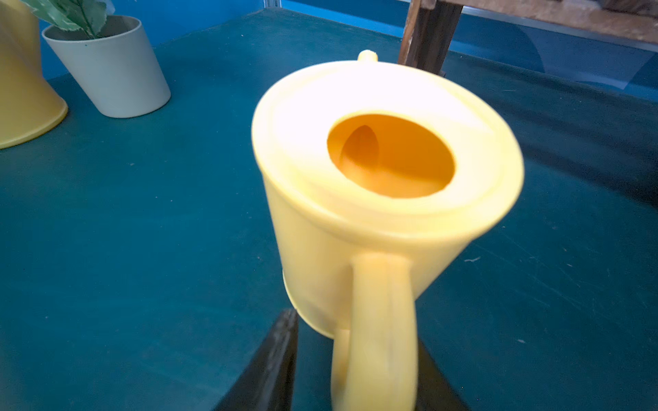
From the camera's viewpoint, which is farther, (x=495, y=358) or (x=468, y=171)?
(x=495, y=358)

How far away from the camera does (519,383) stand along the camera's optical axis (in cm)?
13.8

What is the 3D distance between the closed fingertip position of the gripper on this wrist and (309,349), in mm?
63

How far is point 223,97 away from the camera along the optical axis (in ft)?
1.045

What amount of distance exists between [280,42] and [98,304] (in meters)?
0.471

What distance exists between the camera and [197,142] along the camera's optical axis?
0.257 m

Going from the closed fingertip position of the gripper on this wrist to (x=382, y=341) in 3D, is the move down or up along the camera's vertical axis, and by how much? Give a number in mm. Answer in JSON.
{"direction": "up", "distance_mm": 20}

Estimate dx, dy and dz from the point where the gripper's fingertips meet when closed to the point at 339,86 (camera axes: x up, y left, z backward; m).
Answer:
(0.093, 0.000, -0.003)

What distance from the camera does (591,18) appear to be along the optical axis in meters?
0.120

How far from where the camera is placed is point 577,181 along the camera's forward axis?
0.251 m

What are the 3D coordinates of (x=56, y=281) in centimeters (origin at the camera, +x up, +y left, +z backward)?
(-5.6, 18.8, -15.9)

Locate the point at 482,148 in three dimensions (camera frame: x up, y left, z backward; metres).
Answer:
(0.016, -0.055, -0.083)

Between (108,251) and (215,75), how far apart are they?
28.0cm

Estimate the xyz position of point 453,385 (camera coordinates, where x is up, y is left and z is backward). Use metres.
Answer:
(-0.105, -0.074, -0.136)

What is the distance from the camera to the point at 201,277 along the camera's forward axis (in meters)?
0.166

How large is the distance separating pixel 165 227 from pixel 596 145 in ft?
1.628

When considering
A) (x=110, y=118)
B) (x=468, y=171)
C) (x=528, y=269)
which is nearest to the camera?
(x=468, y=171)

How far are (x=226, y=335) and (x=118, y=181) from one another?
17.8 cm

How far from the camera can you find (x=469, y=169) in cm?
7.7

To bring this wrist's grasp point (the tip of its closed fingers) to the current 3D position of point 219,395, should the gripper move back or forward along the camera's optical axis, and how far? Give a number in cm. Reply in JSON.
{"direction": "forward", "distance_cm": 3.2}

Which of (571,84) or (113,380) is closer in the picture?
(113,380)

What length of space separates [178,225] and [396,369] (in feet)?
0.652

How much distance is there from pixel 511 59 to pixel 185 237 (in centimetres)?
58.4

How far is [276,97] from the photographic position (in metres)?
0.091

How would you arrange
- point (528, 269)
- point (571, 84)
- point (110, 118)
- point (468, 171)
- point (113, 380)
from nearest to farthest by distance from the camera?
point (468, 171) < point (113, 380) < point (528, 269) < point (110, 118) < point (571, 84)

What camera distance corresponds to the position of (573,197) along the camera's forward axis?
23.6cm

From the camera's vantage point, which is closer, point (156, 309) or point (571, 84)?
point (156, 309)
